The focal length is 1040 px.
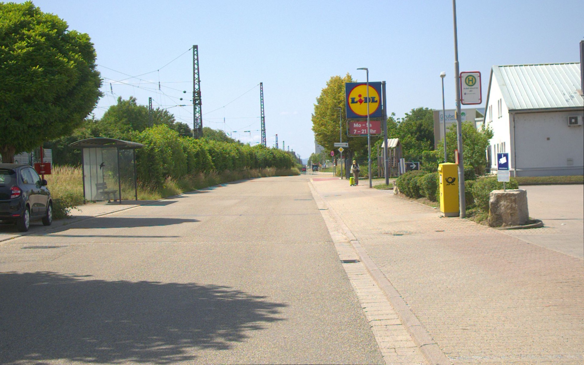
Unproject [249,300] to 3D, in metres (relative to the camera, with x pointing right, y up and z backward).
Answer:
(-0.45, -1.32, -11.37)

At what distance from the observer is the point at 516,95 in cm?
6088

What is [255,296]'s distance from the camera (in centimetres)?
1165

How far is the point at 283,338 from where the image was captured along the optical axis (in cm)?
897

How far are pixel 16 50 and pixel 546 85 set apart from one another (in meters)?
42.4

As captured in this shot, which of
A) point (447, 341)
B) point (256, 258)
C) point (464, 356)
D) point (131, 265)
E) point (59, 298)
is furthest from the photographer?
point (256, 258)

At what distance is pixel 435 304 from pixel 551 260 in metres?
4.55

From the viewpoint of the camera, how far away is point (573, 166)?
59135 mm

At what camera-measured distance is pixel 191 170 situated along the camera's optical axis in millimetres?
61938

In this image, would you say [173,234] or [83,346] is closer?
[83,346]

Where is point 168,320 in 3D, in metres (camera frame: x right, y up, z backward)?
(-1.17, -1.36, -10.04)

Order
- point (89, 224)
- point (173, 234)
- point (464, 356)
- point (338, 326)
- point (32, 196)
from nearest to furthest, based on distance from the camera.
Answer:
1. point (464, 356)
2. point (338, 326)
3. point (173, 234)
4. point (32, 196)
5. point (89, 224)

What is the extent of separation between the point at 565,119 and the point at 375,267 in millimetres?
46867

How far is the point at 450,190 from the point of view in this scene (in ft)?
94.8

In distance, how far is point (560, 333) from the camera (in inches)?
346

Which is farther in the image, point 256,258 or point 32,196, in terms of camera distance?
point 32,196

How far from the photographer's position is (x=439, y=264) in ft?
47.8

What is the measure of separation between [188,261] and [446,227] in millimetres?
7917

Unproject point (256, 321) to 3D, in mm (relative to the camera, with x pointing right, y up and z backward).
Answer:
(-319, -1349, -9945)

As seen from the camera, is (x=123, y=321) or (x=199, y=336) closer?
(x=199, y=336)

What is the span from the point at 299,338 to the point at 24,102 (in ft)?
63.9

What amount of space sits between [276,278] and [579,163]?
159 ft

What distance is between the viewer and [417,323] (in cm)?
956
